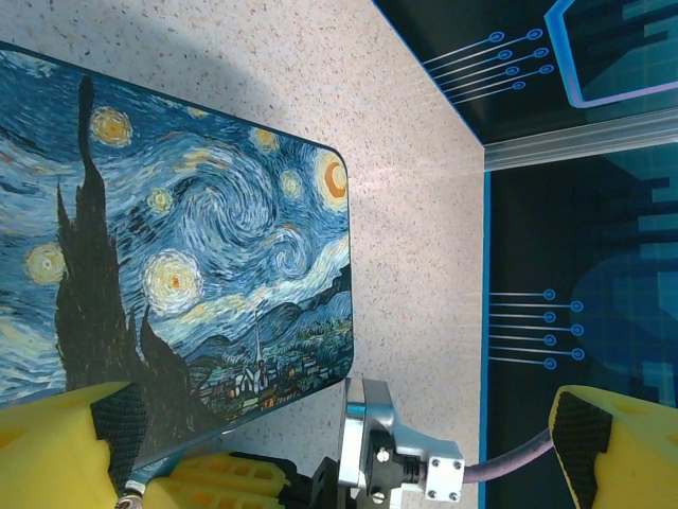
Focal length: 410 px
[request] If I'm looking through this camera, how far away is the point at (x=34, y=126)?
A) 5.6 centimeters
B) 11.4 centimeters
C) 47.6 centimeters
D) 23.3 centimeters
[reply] B)
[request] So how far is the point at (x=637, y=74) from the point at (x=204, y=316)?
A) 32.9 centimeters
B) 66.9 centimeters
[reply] B)
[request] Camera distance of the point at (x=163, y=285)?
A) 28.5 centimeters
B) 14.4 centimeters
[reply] B)
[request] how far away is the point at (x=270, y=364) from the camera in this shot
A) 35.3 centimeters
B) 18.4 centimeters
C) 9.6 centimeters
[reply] B)
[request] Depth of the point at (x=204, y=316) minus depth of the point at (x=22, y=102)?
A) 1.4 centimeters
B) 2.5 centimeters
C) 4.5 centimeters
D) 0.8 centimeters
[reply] C)
